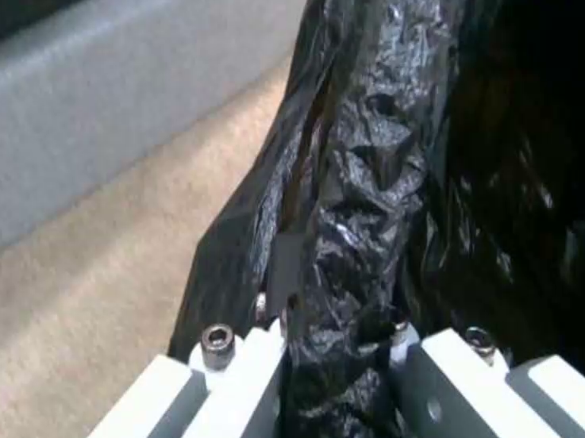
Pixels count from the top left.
Estimate the distance between the camera and pixel <211, 147>. In millimeters, please.
529

Which object has the greater depth, pixel <31, 266> or pixel <180, 118>?
pixel <180, 118>

Could you check which is nearer to the camera, pixel <119, 334> or pixel <117, 172>?
pixel <119, 334>

What's the range from the camera to pixel <201, 48> (millimeters)?
456

Does pixel <240, 13> lie beyond 300mm of the camera?
Yep

